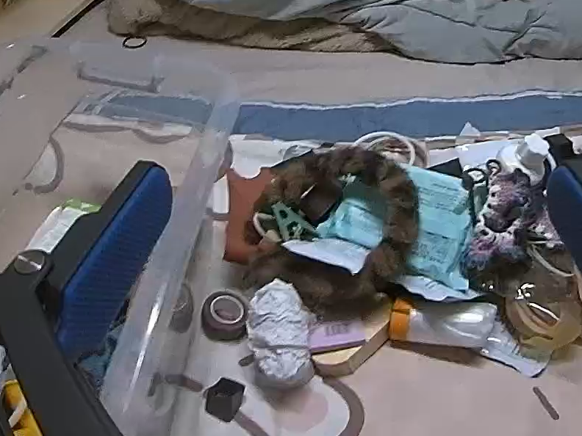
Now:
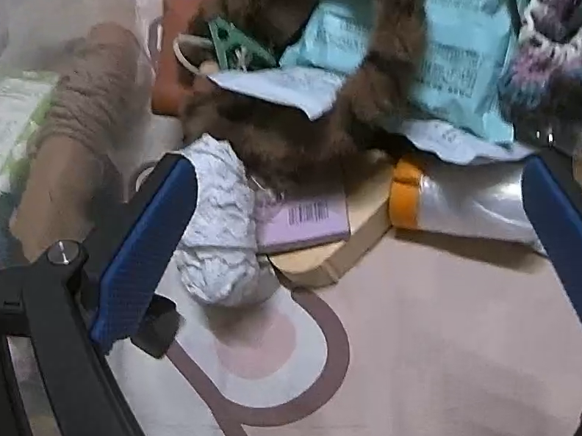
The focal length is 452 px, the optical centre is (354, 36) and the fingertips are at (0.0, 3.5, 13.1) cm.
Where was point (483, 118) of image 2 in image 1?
[450, 275]
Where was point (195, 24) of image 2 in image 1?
[259, 203]
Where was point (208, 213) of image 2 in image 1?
[285, 326]
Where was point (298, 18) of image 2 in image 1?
[327, 204]
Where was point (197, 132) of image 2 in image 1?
[268, 276]
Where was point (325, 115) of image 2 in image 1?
[359, 272]
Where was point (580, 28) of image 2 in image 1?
[514, 222]
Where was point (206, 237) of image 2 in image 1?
[284, 340]
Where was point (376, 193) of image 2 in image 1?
[381, 318]
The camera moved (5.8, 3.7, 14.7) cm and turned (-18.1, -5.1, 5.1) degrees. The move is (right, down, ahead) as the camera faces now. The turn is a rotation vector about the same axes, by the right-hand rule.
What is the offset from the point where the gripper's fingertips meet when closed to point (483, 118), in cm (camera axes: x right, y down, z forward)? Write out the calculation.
Match in image 1: (450, 275)
Lens distortion: too large to triangulate
Depth by eye ≈ 21.9 cm
Right of the camera ≈ 6.5 cm
Down from the camera ≈ 4.2 cm
Offset = (right, down, depth) - fingertips = (6.5, 4.2, 21.9) - (0.0, 3.5, 13.1) = (6.5, 0.7, 8.8) cm
Between the fingers? no
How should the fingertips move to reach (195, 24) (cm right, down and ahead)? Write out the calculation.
Match in image 1: (259, 203)
Lens distortion: noticeable, but triangulation still works here
With the camera's turn undone = (259, 203) rotated by (18.1, 5.1, -5.1) degrees = (313, 57)
Shift in x = 313 - 195 = 118 px
Pixels from centre = 313 - 354 = -41 px
Depth = (focal length · move right - pixels from centre · move ahead) / shift = (452 · 5.8 - (-41) · 14.7) / 118 = (2621.6 - (-602.7)) / 118 = 3224.3 / 118 = 27.3 cm
Right of the camera ≈ -10.1 cm
Down from the camera ≈ -0.7 cm
Offset = (right, down, depth) - fingertips = (-10.1, -0.7, 27.3) - (0.0, 3.5, 13.1) = (-10.1, -4.2, 14.2) cm
Between the fingers? no
